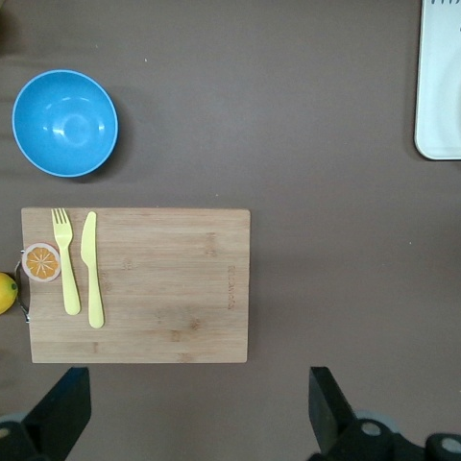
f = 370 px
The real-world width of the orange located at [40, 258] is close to 5 centimeters.
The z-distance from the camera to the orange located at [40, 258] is 54 centimeters.
